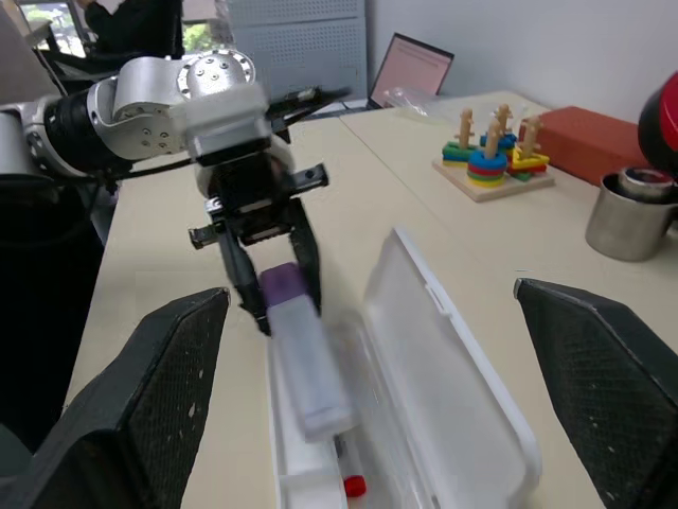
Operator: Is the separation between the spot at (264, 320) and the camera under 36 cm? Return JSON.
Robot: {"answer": true}
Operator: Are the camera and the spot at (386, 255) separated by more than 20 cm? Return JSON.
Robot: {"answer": true}
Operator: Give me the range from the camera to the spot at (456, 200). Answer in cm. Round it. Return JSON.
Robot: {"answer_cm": 55}
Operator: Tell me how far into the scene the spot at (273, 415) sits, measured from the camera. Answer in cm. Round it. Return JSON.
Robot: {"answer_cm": 29}
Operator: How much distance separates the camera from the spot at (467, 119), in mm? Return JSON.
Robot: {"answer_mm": 578}
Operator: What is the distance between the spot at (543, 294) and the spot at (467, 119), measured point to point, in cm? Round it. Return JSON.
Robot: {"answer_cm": 54}
